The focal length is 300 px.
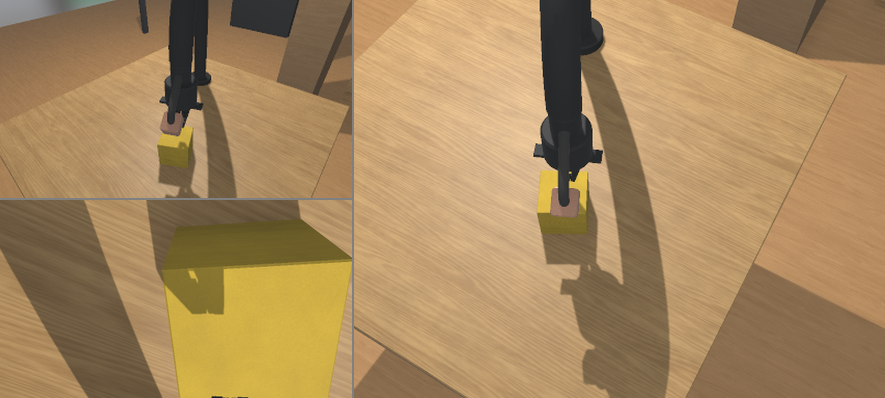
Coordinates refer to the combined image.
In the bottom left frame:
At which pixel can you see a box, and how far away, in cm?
[255, 311], 12.3 cm

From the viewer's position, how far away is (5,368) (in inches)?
9.67

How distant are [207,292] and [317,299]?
45 millimetres

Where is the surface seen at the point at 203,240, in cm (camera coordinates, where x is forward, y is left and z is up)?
(15.0, -1.4, 2.9)

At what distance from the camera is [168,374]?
0.236 m

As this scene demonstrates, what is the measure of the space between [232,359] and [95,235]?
115 millimetres

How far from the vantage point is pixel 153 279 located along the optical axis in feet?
0.656

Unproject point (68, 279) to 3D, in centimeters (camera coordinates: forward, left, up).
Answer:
(20.5, 7.0, 1.3)

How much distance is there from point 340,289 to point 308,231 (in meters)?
0.045

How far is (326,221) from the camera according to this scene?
0.172 metres

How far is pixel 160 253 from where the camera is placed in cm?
19.1

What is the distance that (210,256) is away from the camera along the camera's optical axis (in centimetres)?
12.7

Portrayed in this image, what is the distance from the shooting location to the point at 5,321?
22.5 cm

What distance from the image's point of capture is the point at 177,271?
118 millimetres
